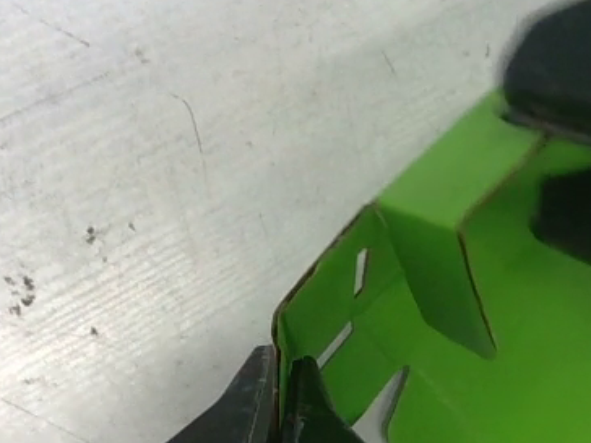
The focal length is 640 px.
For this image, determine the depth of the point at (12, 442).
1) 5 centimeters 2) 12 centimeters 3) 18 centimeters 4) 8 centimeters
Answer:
3
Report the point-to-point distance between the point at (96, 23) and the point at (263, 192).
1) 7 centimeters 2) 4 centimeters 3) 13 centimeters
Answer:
1
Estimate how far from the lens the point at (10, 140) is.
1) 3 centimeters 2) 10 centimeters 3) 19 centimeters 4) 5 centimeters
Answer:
3
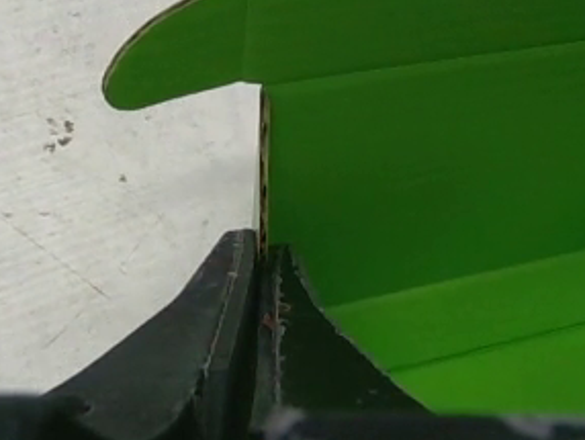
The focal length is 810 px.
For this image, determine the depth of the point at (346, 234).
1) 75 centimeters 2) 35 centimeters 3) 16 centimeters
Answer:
3
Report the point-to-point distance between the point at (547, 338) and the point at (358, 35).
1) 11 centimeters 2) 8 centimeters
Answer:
1
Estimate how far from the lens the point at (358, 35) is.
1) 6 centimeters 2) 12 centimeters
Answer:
2
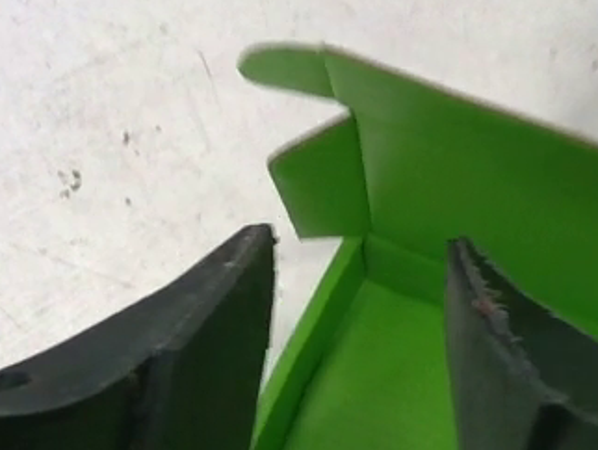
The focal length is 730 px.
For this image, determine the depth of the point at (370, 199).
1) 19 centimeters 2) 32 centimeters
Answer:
1
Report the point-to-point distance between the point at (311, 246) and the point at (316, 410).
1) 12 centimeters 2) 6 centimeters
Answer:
2
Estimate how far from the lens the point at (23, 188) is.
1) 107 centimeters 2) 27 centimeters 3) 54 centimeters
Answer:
2
